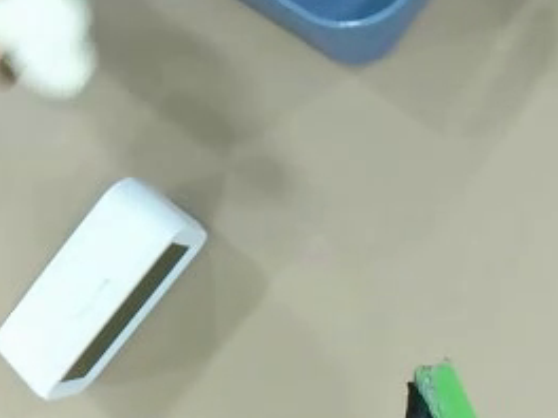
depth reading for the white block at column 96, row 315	0.42 m
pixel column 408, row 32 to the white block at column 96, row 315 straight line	0.26 m
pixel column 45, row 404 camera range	0.49 m
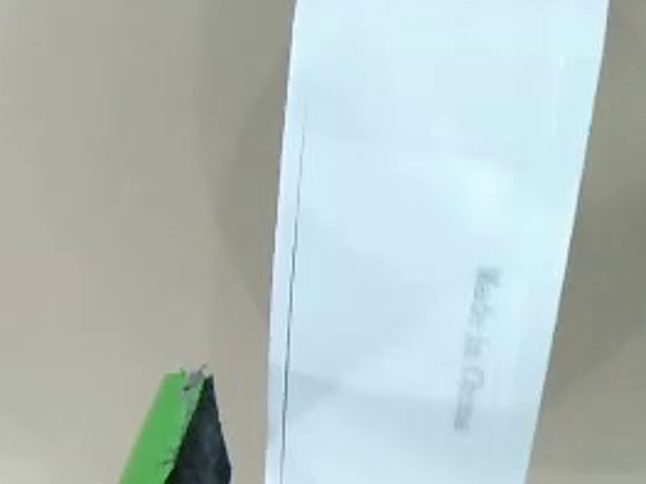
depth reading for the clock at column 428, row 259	0.13 m
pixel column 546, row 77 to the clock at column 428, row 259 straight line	0.03 m
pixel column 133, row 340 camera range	0.24 m
